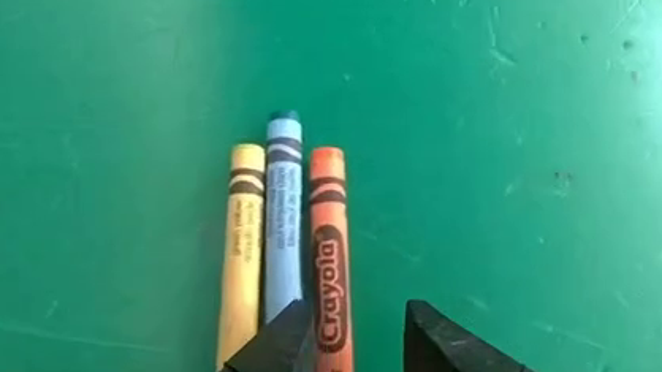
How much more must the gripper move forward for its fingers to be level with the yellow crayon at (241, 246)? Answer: ~1.3 cm
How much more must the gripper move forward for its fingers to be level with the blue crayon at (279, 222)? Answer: ~1.7 cm
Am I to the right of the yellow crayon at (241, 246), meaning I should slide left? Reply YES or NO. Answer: YES
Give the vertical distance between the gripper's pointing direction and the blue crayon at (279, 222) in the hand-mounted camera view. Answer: up: 1.8 cm
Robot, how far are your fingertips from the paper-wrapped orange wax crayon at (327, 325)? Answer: ~1.0 cm
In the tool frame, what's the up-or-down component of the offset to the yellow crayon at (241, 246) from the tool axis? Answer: up: 1.3 cm
